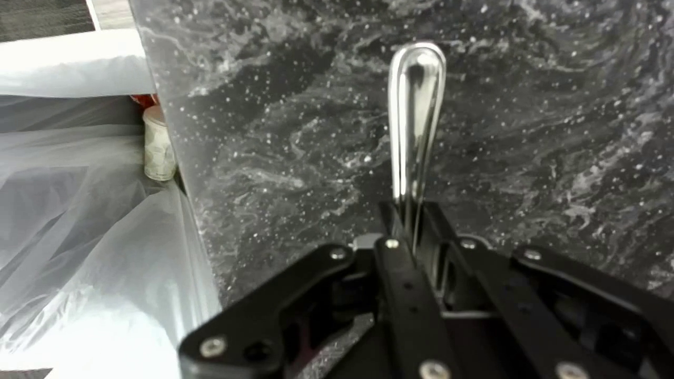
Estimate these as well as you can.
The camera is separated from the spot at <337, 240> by 0.21 m.
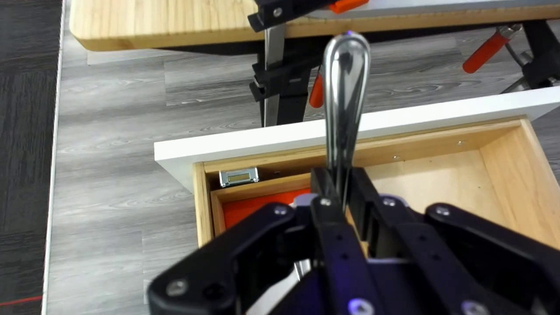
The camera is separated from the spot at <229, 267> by 0.09 m.
